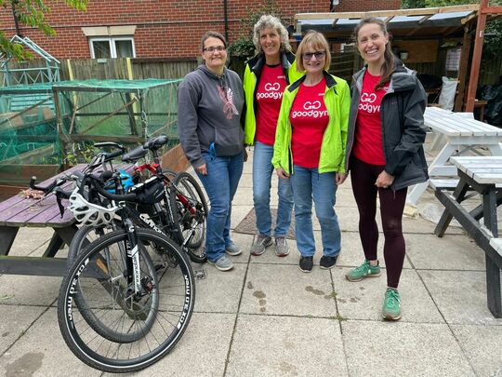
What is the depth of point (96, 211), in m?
2.188
